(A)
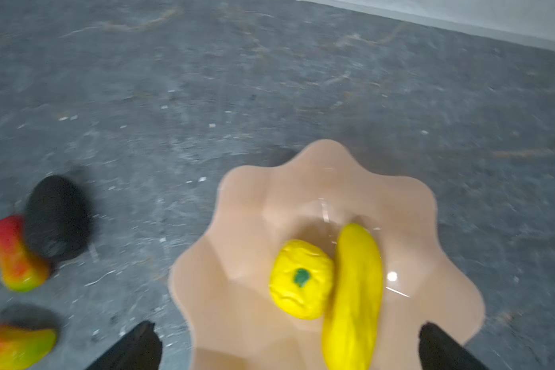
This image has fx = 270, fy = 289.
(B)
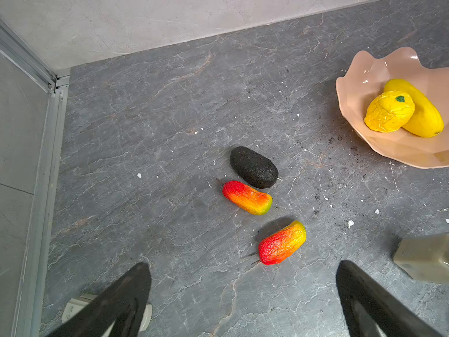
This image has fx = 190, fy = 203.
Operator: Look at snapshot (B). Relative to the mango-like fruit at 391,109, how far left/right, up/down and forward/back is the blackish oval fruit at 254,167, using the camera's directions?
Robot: Left 24 centimetres, down 9 centimetres and back 2 centimetres.
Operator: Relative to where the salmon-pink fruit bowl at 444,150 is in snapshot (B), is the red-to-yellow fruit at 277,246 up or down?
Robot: Down.
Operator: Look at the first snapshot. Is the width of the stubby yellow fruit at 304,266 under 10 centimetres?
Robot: Yes.
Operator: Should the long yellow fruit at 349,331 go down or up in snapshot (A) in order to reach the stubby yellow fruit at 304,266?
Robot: Up.
